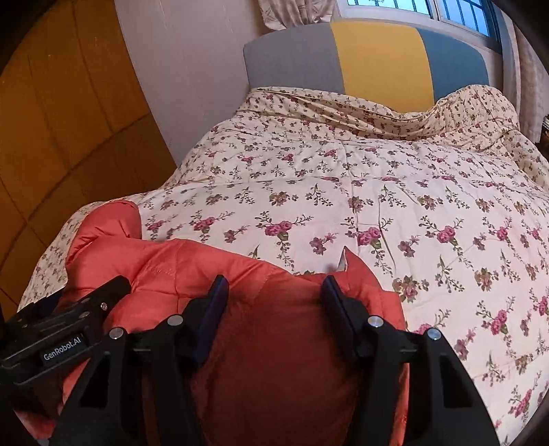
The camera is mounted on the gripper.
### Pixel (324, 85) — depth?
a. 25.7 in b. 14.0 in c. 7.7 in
a. 25.7 in

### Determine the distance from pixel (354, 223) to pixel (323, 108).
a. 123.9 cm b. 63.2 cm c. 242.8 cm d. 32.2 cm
b. 63.2 cm

